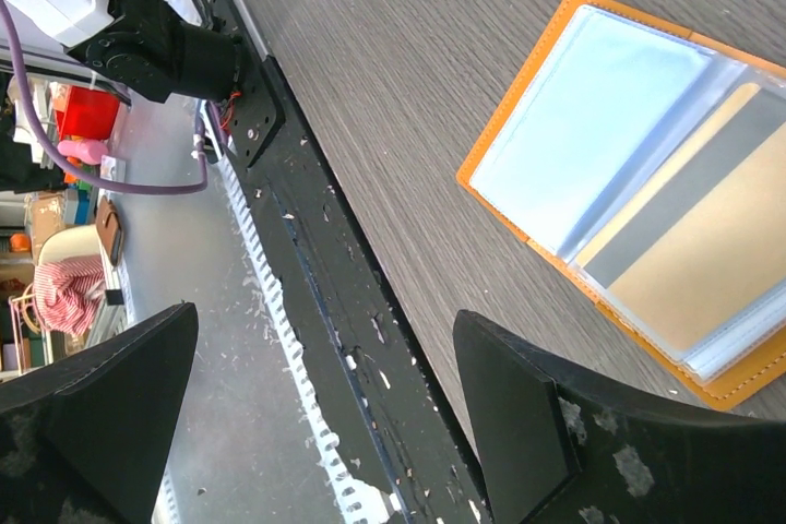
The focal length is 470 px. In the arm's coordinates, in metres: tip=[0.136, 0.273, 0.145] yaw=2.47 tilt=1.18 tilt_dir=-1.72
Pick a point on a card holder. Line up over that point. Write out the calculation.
Card holder: pixel (721, 346)
Where the gripper would land: (533, 306)
Gap right in the picture ≈ 0.076 m
Gap up in the picture ≈ -0.011 m
Picture right, in the arm's axes = (cos(yaw), sin(yaw)) = (cos(2.47), sin(2.47)) = (-0.783, 0.622)
Picture up, in the arm's axes = (-sin(yaw), cos(yaw)) = (-0.622, -0.783)
Move = gap right × picture right + gap up × picture up = 0.076 × (-0.783, 0.622) + (-0.011) × (-0.622, -0.783) = (-0.053, 0.056) m
Target = tip + move = (0.136, 0.273) + (-0.053, 0.056) = (0.083, 0.329) m
Length of the move = √((-0.053)² + 0.056²) = 0.077 m
Lined up already (within 0.02 m)? 0.077 ≥ 0.02, so no
